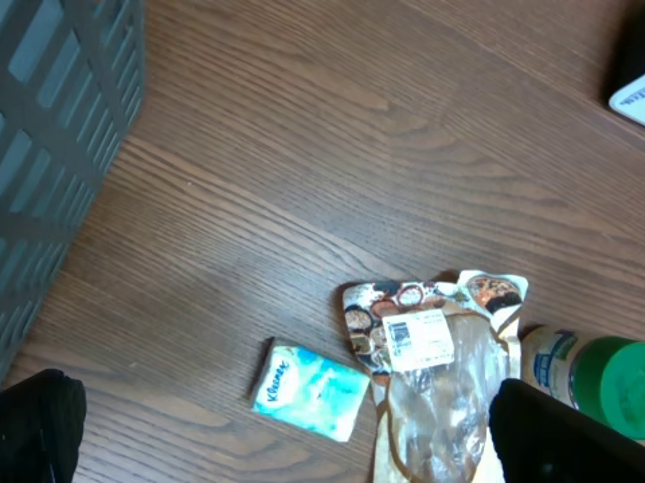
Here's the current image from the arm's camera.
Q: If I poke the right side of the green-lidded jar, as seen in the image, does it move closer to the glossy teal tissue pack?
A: Yes
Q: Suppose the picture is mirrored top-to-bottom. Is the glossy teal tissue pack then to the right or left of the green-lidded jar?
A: Left
